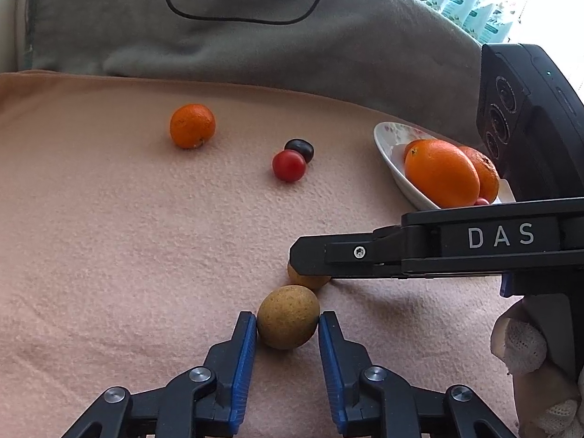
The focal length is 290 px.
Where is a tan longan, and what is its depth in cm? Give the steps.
Location: (288, 316)
Opposite edges: (288, 285), (288, 350)
Size in pixels = 350 - 285 = 65 px
Actual size ≈ 2.8 cm
Distance from the camera = focal length × actual size / size in pixels = 290 × 2.8 / 65 = 12.5 cm
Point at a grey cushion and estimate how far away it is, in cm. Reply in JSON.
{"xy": [246, 43], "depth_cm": 24.3}
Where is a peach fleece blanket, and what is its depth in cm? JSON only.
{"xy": [83, 262], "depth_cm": 12.4}
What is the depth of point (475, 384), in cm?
13.9
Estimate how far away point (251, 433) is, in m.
0.100
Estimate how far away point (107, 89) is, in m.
0.233
